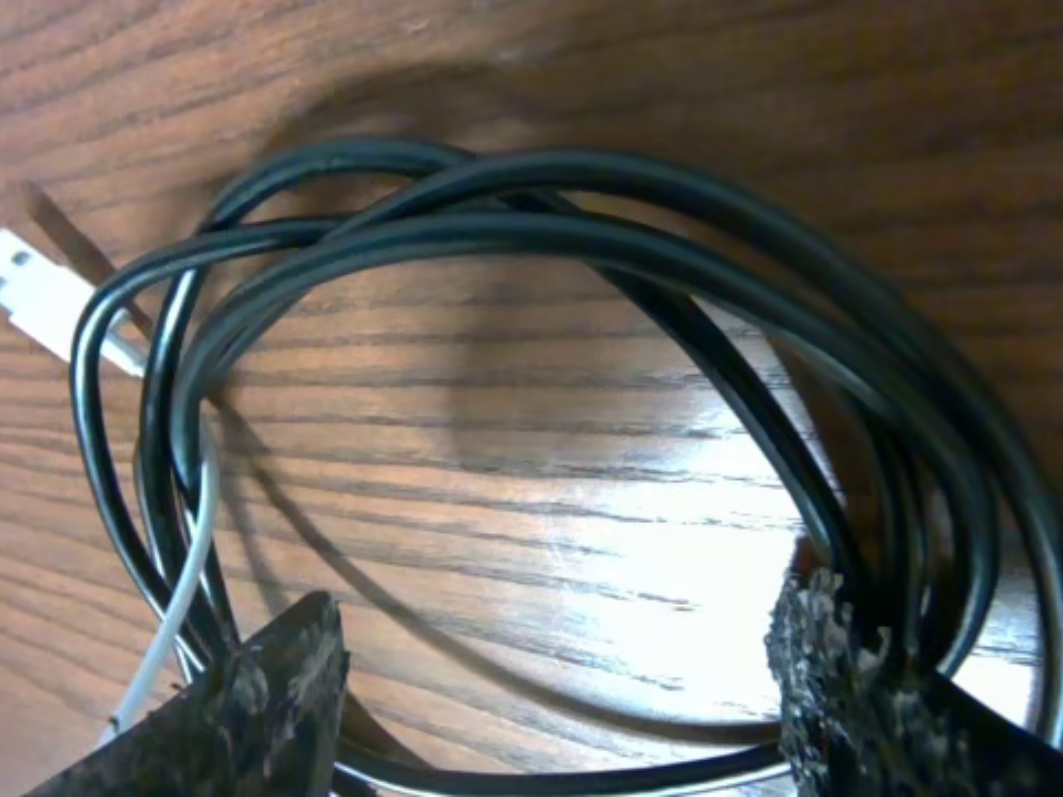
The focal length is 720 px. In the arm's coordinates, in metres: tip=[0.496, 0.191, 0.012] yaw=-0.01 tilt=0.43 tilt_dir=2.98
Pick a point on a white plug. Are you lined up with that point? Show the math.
White plug: at (23, 280)
Going straight down, the gripper lands at: (592, 578)
Gap right in the image ~ -0.118 m
Gap up in the image ~ 0.038 m
Image right, in the arm's axes = (cos(yaw), sin(yaw)) = (cos(-0.01), sin(-0.01)) = (1.000, -0.010)
Image up, in the arm's axes = (-sin(yaw), cos(yaw)) = (0.010, 1.000)
Move = gap right * image right + gap up * image up = -0.118 * (1.000, -0.010) + 0.038 * (0.010, 1.000) = (-0.118, 0.039) m
New position = tip + move = (0.496, 0.191) + (-0.118, 0.039) = (0.378, 0.230) m
Length of the move = sqrt((-0.118)**2 + 0.039**2) = 0.124 m
Lined up (within 0.02 m)? 0.124 >= 0.02, so no
